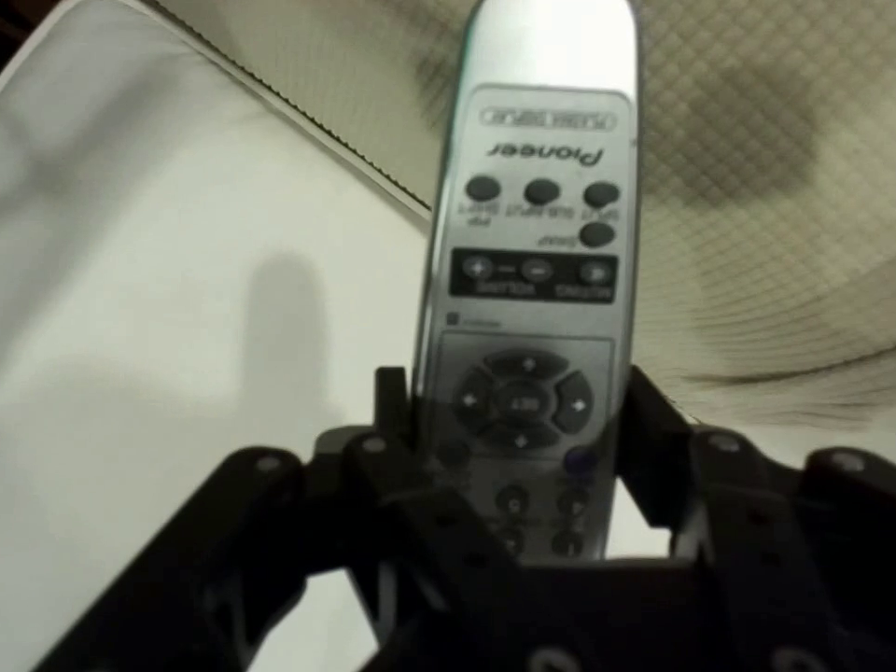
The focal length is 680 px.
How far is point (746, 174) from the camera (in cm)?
24.9
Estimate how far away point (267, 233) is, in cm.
41.9
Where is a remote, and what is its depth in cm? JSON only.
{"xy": [540, 139], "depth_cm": 14.0}
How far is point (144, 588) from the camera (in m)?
0.088
